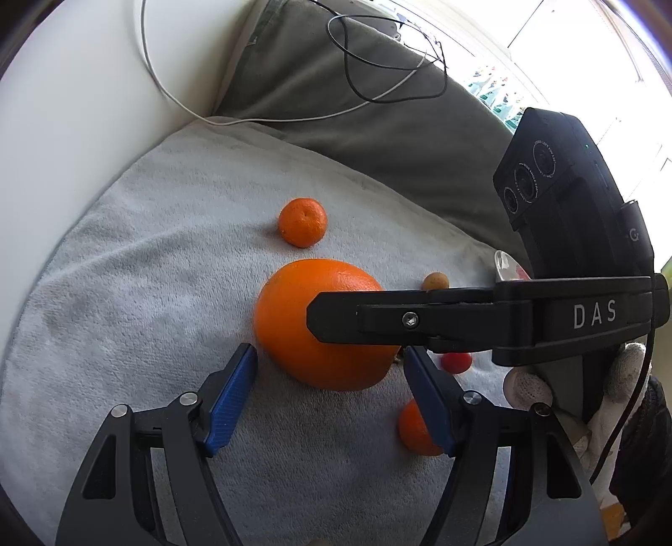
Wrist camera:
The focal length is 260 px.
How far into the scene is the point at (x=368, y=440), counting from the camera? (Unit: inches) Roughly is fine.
Estimated at 5 inches.
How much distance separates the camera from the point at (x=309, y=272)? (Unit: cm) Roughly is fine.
It's about 12 centimetres away.
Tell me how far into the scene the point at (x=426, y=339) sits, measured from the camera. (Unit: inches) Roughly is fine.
Depth: 3 inches.
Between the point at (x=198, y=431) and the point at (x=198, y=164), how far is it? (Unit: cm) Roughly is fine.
The distance is about 21 centimetres.
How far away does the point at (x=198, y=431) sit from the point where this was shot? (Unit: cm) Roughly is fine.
About 6 centimetres.
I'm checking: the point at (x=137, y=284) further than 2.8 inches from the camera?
yes
